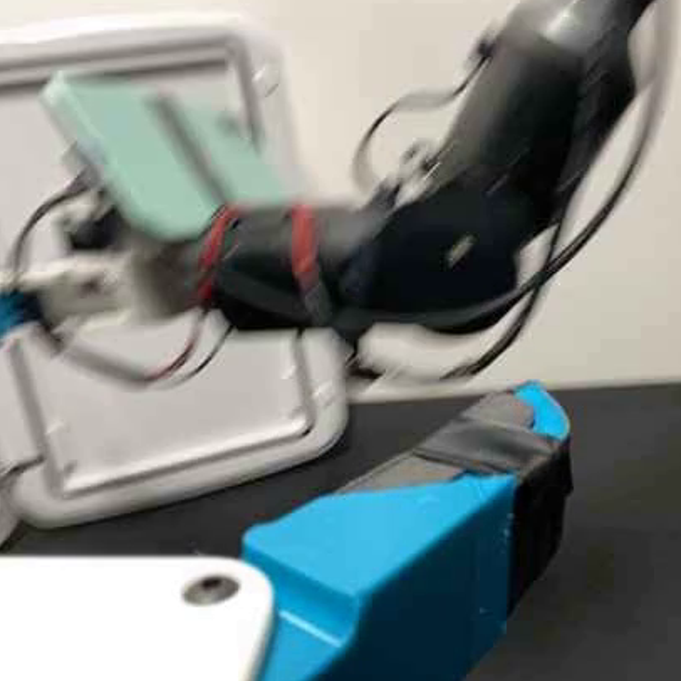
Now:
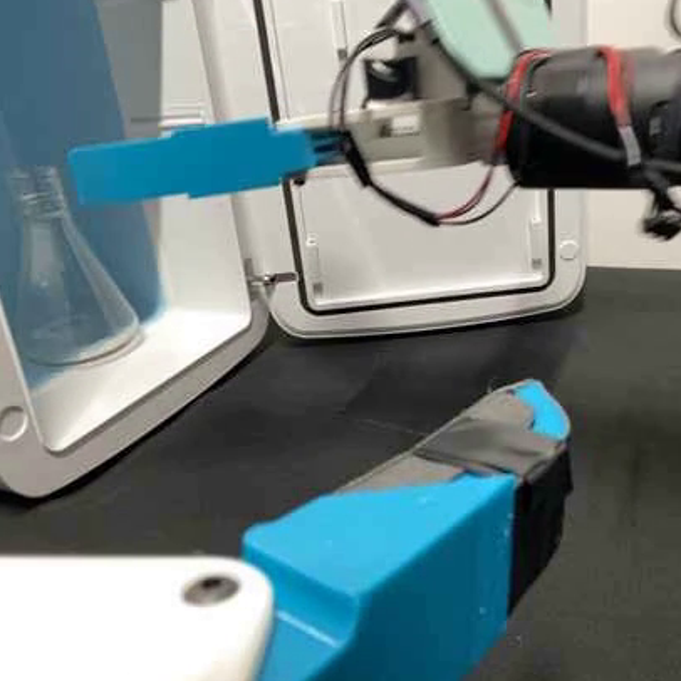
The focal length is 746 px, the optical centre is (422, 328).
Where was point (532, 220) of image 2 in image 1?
[284, 373]
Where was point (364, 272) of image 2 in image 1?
[119, 447]
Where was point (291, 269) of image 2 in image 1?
[37, 454]
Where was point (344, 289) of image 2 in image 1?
[98, 467]
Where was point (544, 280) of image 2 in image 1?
[305, 426]
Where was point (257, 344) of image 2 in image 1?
[10, 534]
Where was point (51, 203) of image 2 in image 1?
out of view
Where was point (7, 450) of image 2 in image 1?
out of view
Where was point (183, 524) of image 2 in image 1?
out of view
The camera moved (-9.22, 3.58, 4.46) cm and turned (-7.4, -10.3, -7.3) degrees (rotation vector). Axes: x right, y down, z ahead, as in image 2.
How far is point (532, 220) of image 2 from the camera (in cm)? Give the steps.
Same point in image 1: (284, 373)
Lens distortion: small
With the camera's turn undone = (284, 373) rotated by (7.4, 10.3, 7.3) degrees = (421, 267)
Shift in x = 421 − 532 = -111 px
Pixels from centre = 421 − 422 = -1 px
Depth = (focal length × move right − pixels from centre × move ahead) / shift = (746 × (-9.22) − (-1) × 4.46) / (-111) = (-6878.12 − (-4.46)) / (-111) = -6873.66 / (-111) = 61.9 cm
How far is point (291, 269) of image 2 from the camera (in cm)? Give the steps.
Same point in image 1: (37, 454)
Lens distortion: too large to triangulate
Estimated depth ≈ 61.7 cm
